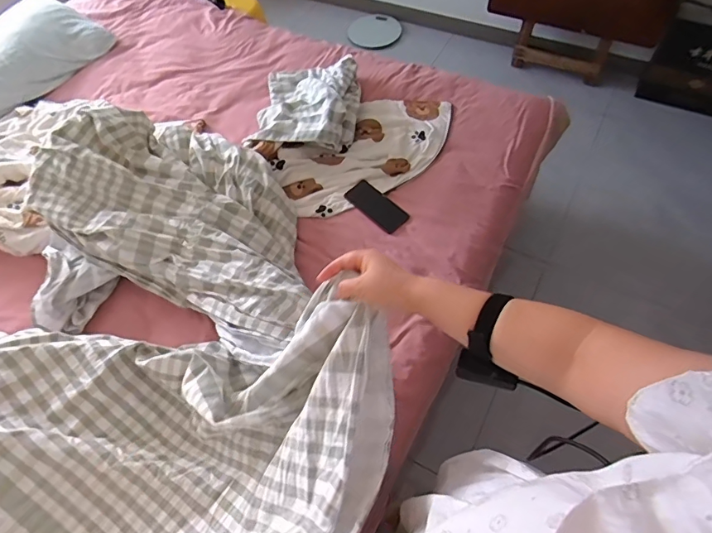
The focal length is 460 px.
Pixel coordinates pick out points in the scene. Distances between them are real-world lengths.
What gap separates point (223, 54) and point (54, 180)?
2.602 feet

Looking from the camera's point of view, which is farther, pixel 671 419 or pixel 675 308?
pixel 675 308

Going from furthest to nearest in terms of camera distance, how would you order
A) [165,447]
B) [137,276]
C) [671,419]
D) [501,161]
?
[501,161]
[137,276]
[165,447]
[671,419]

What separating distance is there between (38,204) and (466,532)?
1121 millimetres

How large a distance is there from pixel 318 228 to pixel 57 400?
0.616 m

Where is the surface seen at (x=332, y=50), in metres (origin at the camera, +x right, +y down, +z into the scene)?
(-0.078, -0.715, 1.534)

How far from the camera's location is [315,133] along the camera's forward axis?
1155 mm

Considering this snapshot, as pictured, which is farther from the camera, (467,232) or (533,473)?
(467,232)

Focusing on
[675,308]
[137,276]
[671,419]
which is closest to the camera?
[671,419]

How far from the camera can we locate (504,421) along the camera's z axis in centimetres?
133.7

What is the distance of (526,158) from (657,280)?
751 mm

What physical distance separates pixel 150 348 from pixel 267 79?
94.5 centimetres

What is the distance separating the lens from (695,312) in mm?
1543

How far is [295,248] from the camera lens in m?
1.105

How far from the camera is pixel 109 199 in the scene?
3.477 ft

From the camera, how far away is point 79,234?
101.4cm

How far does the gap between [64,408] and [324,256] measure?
1.883 feet

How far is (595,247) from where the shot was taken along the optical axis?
1617 mm

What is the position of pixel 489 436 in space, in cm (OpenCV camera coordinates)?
(38.8, 49.4, 134.3)

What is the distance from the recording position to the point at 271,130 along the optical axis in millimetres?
1199

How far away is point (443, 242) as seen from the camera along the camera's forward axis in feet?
3.519

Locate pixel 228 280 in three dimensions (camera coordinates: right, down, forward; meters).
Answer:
(-0.256, 0.029, 0.926)
